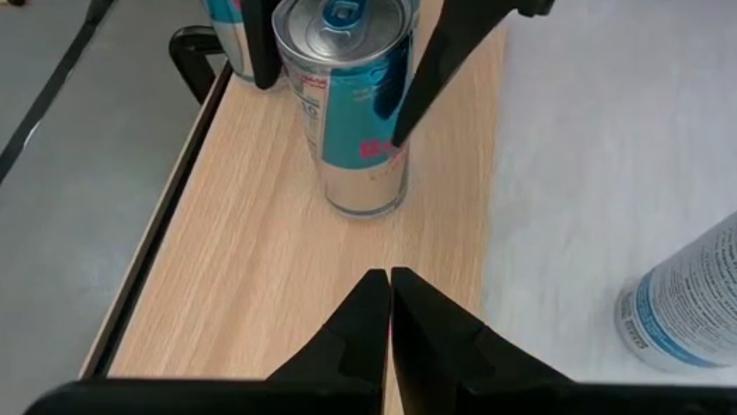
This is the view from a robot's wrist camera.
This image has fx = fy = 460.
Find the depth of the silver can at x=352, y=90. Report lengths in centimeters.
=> 16.7
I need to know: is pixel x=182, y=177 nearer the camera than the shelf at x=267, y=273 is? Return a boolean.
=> False
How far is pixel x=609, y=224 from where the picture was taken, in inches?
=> 12.2
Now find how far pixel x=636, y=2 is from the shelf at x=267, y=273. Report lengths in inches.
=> 14.8
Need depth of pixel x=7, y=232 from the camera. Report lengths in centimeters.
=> 133.2
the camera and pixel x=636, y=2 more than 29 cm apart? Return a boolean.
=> True
